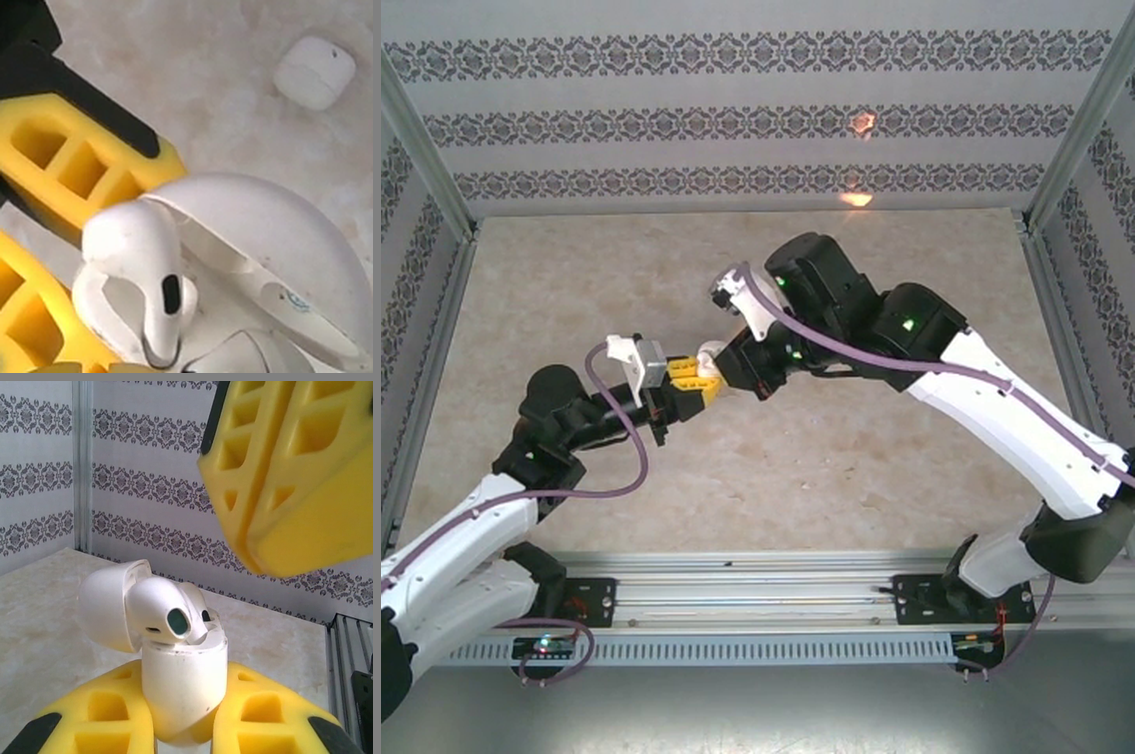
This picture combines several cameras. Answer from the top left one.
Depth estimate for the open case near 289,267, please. Somewhere near 10.9 centimeters.
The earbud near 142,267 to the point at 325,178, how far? Around 34.2 centimeters, point to point.
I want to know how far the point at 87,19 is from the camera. It's 50.0 centimeters away.
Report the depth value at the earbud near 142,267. Looks like 10.5 centimeters.
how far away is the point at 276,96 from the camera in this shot I'd estimate 45.5 centimeters.
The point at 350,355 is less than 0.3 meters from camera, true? Yes.
